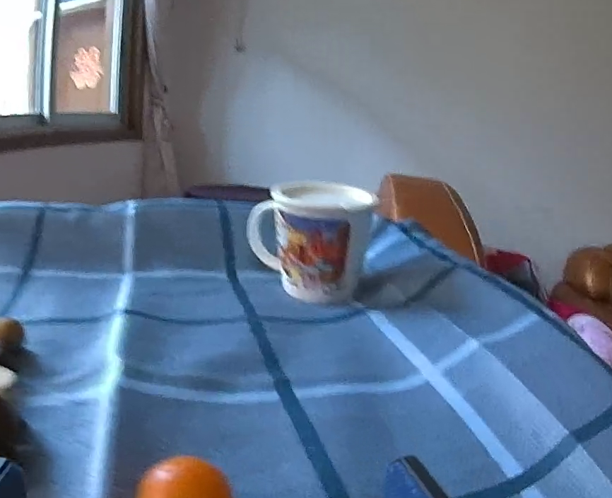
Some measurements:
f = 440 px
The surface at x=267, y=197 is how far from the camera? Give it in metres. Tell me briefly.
The surface at x=267, y=197 sits 2.18 m from the camera.
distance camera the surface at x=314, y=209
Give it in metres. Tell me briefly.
The scene depth at the surface at x=314, y=209 is 0.36 m.
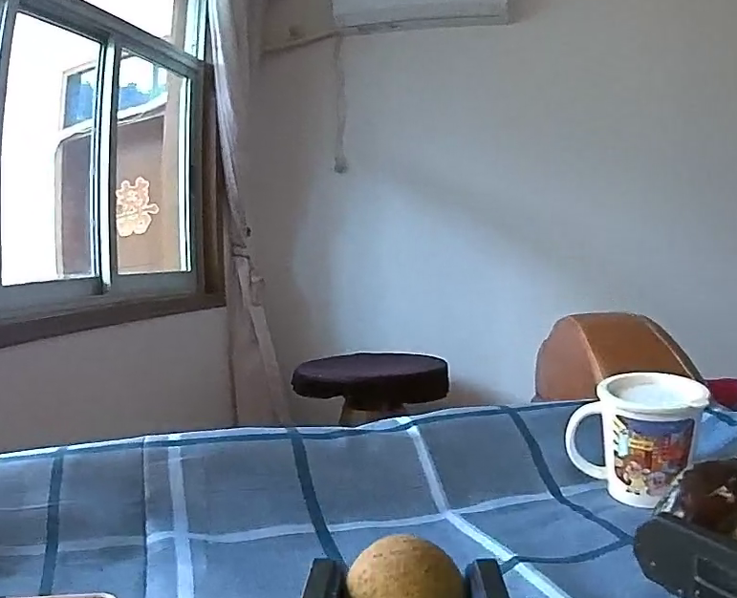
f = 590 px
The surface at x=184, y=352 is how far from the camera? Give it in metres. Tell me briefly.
The surface at x=184, y=352 sits 2.19 m from the camera.
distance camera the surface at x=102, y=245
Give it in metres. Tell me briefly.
The scene depth at the surface at x=102, y=245 is 1.83 m.
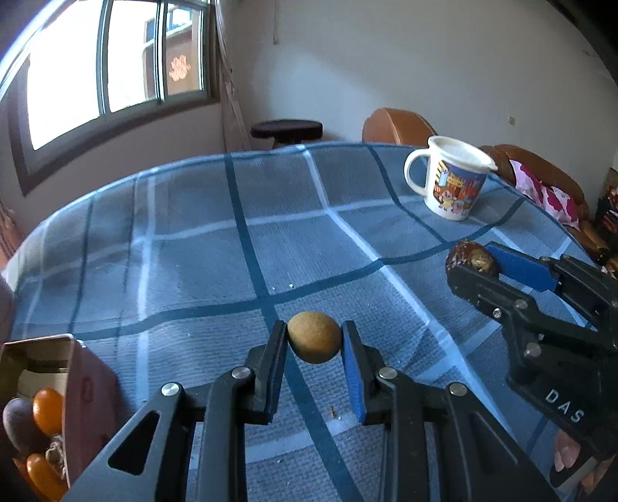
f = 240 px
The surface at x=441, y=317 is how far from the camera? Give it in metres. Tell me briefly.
The surface at x=441, y=317 sits 0.16 m from the camera.
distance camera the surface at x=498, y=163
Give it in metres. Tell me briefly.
The scene depth at the surface at x=498, y=163 is 1.54 m.
